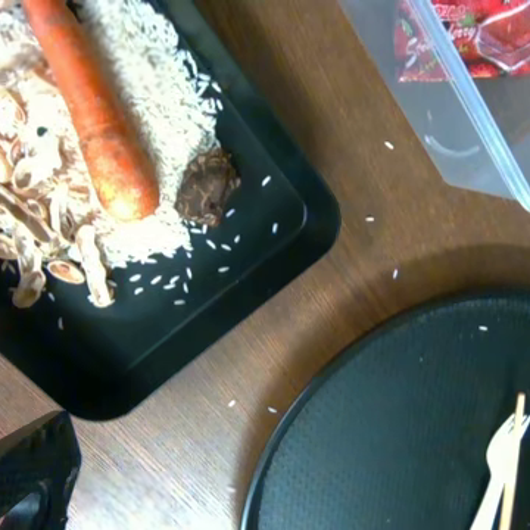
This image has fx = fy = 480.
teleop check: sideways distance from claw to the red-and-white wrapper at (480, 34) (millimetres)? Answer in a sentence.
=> Measured left/right from the fingertips, the red-and-white wrapper at (480, 34) sits 106 millimetres right.
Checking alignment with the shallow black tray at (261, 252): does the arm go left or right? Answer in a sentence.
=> To center on the shallow black tray at (261, 252), the arm must translate left.
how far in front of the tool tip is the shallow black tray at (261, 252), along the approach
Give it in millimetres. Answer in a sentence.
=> The shallow black tray at (261, 252) lies ahead of the gripper tips, along the gripper axis, by 205 millimetres.
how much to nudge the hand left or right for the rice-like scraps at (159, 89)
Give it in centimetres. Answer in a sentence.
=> Lining my fingers up with the rice-like scraps at (159, 89) takes a sideways move of 8.5 centimetres left.
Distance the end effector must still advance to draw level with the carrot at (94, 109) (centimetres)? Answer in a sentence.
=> The along-axis distance from the fingertips to the carrot at (94, 109) works out to 17.5 centimetres.
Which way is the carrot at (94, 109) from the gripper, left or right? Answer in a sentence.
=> Relative to the gripper, the carrot at (94, 109) is on the left.
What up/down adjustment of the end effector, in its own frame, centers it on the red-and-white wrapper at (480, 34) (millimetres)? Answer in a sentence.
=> The up/down offset of the red-and-white wrapper at (480, 34) from the tool axis, in the gripper frame, is 72 millimetres up.
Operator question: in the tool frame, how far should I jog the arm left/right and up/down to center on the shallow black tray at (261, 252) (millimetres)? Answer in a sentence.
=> To line the gripper up with the shallow black tray at (261, 252) in its own frame, it should move 33 millimetres left and 53 millimetres down.
